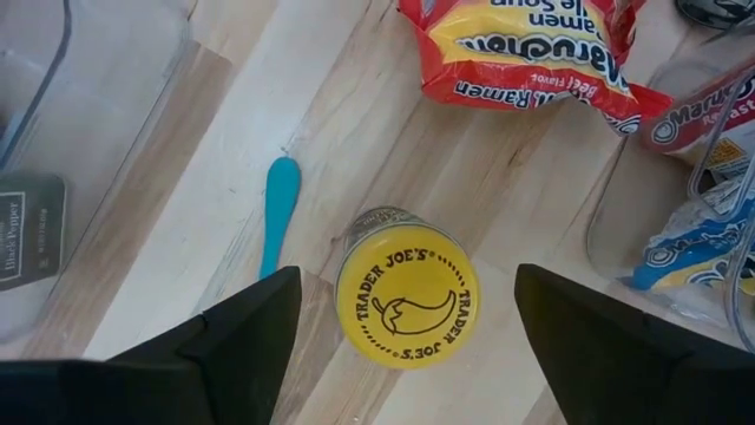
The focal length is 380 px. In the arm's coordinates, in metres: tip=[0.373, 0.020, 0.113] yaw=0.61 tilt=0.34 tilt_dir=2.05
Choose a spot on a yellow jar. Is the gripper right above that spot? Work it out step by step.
Yellow jar: pixel (407, 288)
Where the gripper would land: (409, 275)
Offset right in the picture ≈ -0.001 m
Offset up in the picture ≈ -0.004 m
Picture right, in the arm's axes = (cos(yaw), sin(yaw)) = (cos(0.61), sin(0.61)) = (0.820, 0.573)
Picture up, in the arm's axes = (-sin(yaw), cos(yaw)) = (-0.573, 0.820)
Move = offset right · picture right + offset up · picture up = -0.001 · (0.820, 0.573) + (-0.004) · (-0.573, 0.820) = (0.001, -0.004) m
Goal = tip + move = (0.373, 0.020) + (0.001, -0.004) = (0.374, 0.016) m
Distance to move = √(0.001² + (-0.004)²) = 0.004 m
Lined up (within 0.02 m)? 0.004 < 0.02, so yes
